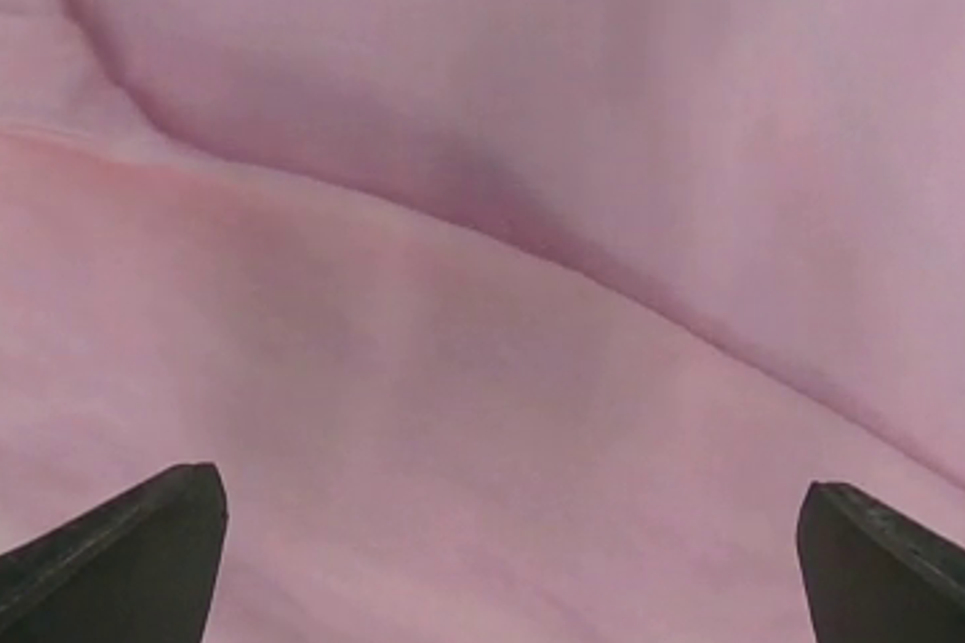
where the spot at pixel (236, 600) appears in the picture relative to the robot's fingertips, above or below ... below
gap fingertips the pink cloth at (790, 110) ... 13 centimetres
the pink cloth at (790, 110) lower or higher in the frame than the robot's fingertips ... higher
